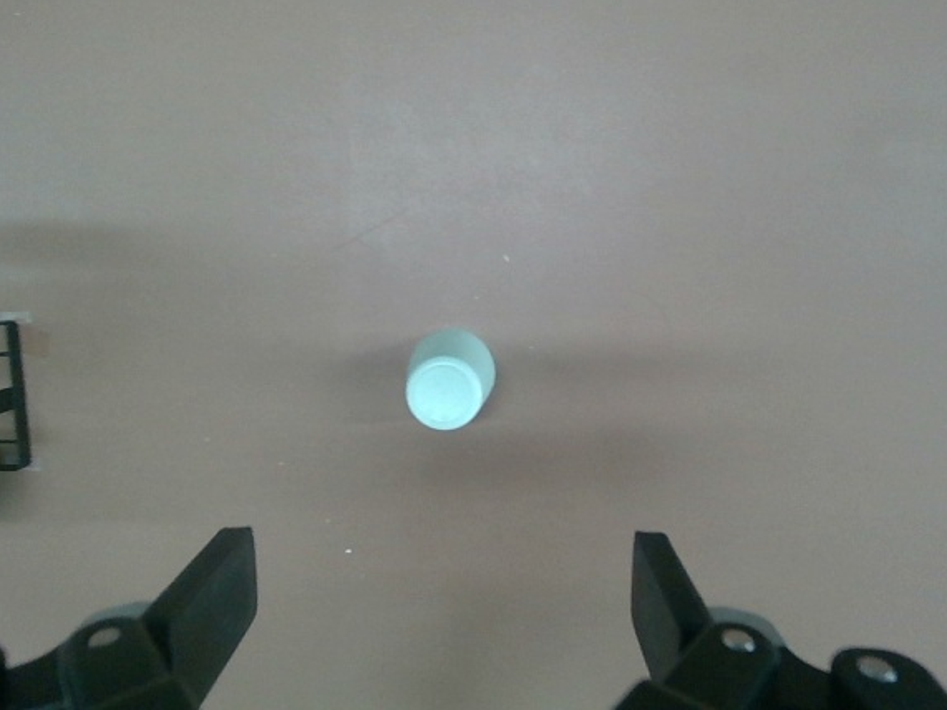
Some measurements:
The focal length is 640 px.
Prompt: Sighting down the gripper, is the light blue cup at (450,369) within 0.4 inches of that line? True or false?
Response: False

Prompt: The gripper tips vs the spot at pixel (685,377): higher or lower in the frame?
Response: Lower

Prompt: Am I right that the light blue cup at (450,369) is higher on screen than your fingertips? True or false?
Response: True

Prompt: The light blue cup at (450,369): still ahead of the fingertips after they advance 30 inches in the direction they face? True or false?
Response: False

